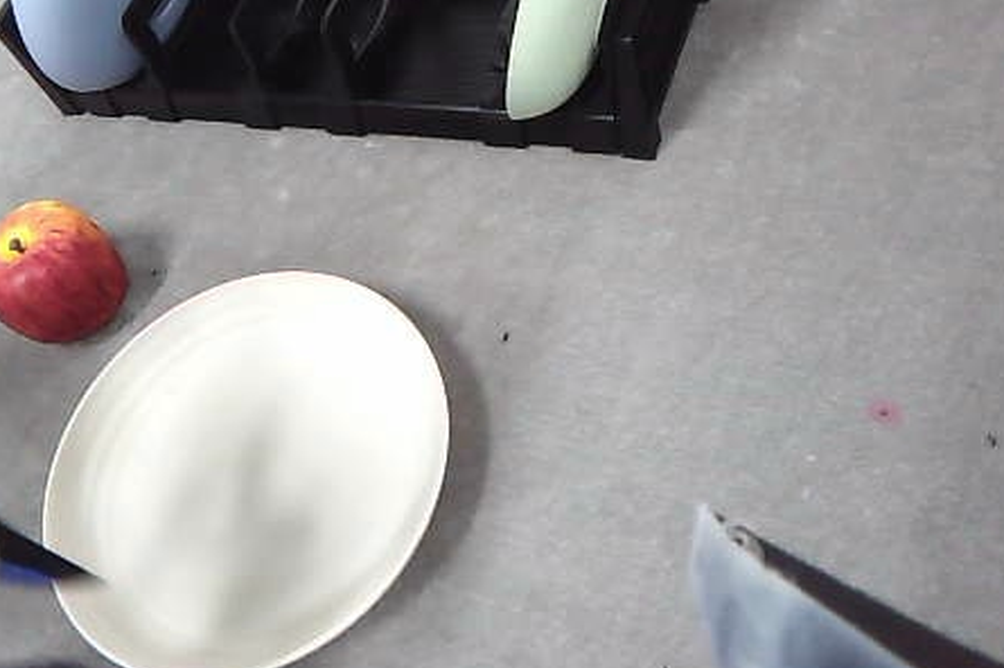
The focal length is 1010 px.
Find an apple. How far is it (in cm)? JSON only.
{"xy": [50, 274], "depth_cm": 52.4}
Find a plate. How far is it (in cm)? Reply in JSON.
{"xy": [247, 475], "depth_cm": 48.4}
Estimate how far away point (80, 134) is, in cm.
66.7
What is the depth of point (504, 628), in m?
0.40
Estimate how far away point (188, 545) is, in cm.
47.4
